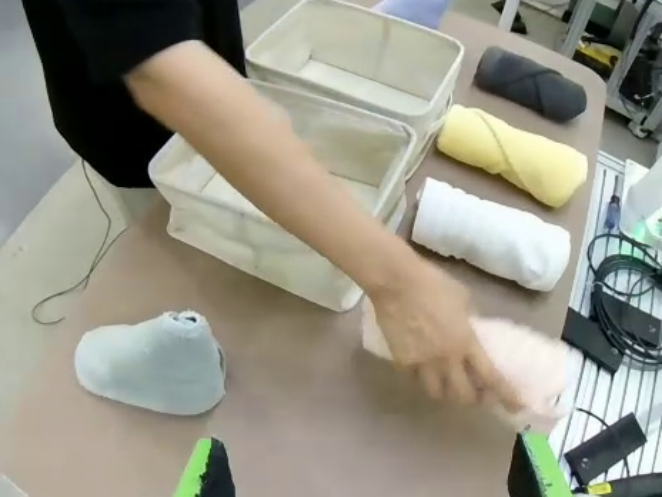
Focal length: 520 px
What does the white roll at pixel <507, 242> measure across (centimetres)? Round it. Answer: 9
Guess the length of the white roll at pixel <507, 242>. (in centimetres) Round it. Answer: 21
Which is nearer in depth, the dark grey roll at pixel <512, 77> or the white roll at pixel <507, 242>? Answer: white roll
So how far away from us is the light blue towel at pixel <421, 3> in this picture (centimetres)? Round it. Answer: 82
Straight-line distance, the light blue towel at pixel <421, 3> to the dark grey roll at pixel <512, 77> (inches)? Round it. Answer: 8
